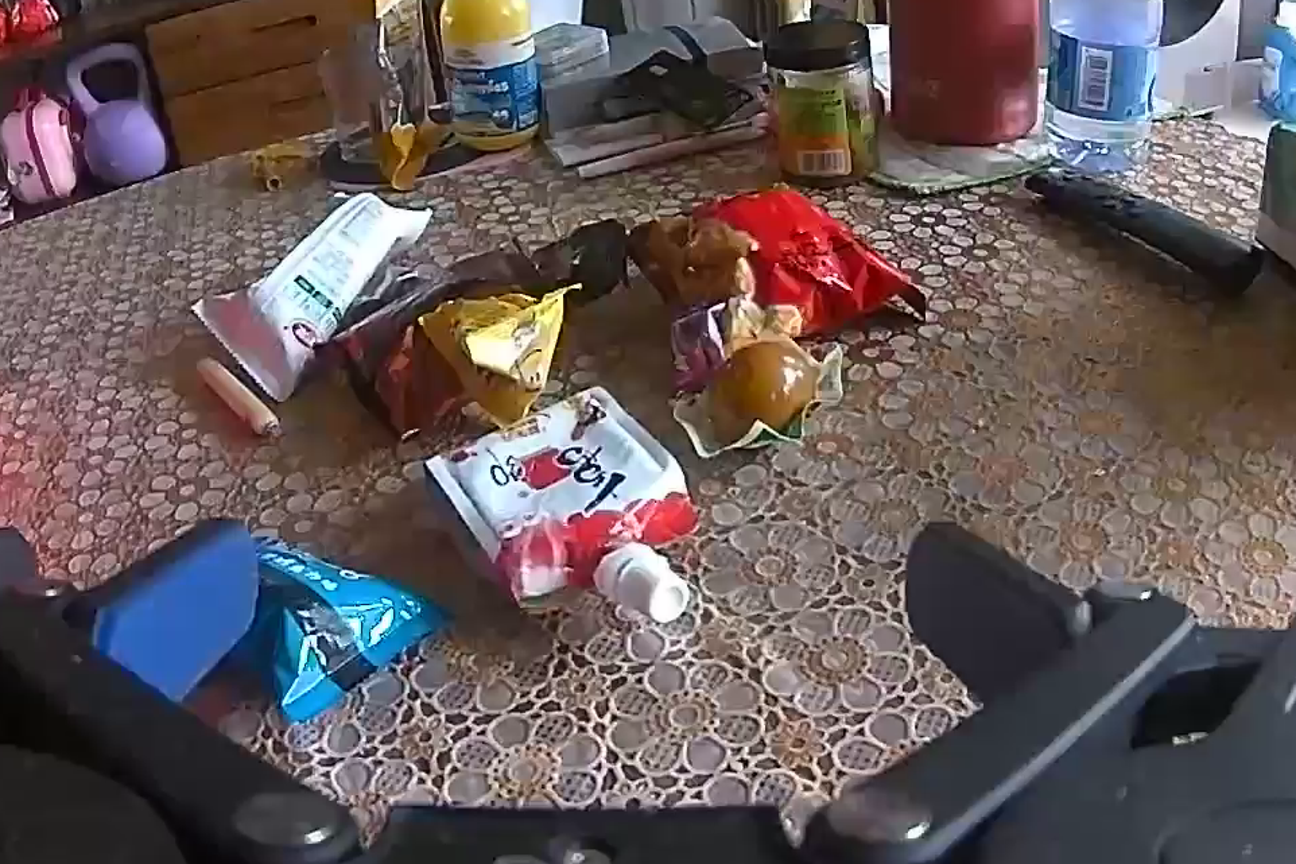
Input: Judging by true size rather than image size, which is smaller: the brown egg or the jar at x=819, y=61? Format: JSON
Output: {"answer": "brown egg"}
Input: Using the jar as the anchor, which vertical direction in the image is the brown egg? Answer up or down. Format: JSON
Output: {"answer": "down"}
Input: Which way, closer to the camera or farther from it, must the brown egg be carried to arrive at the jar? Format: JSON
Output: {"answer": "farther"}
